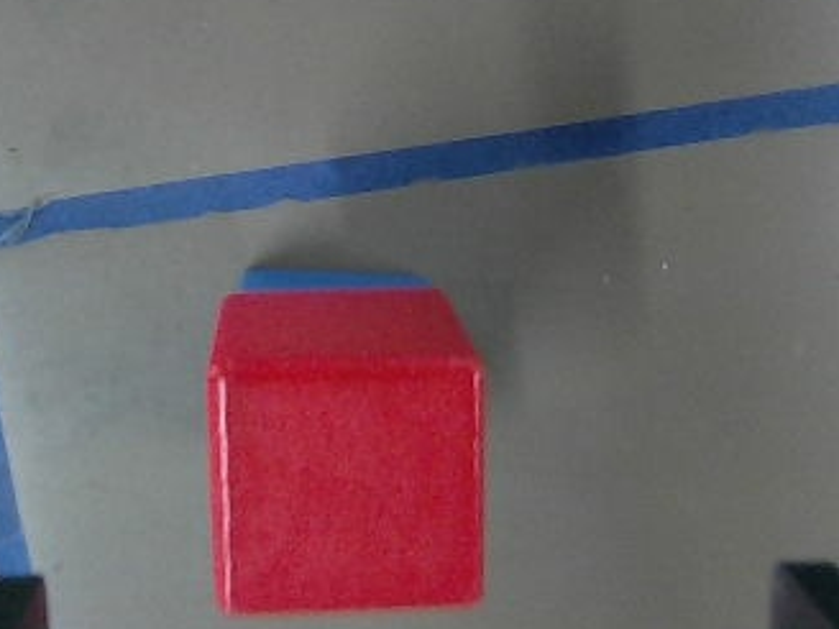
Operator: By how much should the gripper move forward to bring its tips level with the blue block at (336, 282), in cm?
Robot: 13.9 cm
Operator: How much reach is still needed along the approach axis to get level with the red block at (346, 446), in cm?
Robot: 4.9 cm
